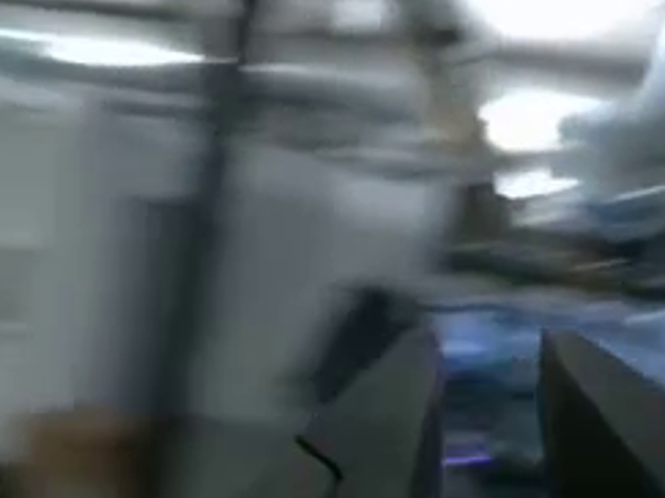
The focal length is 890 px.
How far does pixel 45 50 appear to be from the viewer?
4268 mm

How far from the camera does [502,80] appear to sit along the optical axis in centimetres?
371.2

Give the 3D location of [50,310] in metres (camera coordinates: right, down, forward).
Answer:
(-1.265, 0.274, 4.189)

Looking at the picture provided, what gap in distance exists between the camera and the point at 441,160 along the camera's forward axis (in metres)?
4.53

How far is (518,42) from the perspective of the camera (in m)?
3.45

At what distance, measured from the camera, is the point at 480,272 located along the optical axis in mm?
4359

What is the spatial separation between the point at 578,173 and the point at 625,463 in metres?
4.41

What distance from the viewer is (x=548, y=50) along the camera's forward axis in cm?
346.7

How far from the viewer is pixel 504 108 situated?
390.7cm

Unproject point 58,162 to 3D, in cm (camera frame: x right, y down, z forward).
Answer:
(-130.5, -42.3, 441.5)

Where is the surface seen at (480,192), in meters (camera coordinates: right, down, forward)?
(0.770, -0.291, 4.511)

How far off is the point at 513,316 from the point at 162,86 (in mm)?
2062

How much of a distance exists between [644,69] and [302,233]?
1.76m

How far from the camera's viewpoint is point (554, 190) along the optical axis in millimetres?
4411

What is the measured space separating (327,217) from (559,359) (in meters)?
4.27

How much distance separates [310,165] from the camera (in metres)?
4.43

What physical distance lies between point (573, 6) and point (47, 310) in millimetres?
2667
